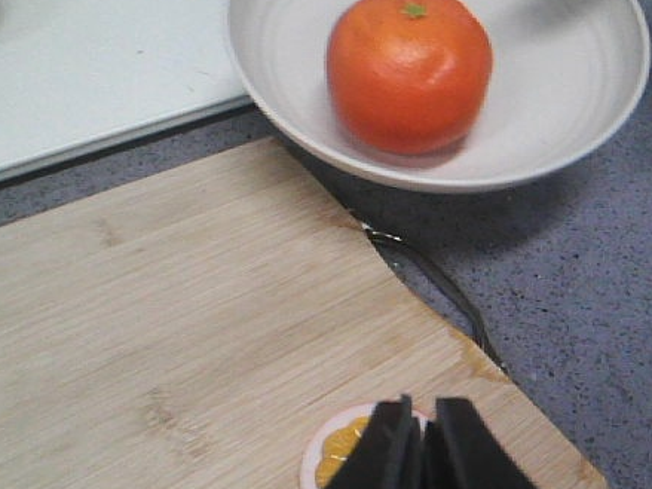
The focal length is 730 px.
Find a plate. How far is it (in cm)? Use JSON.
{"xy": [571, 42], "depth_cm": 39.0}
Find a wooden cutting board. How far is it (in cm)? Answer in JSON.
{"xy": [155, 336], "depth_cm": 28.7}
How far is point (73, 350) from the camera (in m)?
0.279
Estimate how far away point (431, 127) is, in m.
0.328
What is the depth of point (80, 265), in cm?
30.6
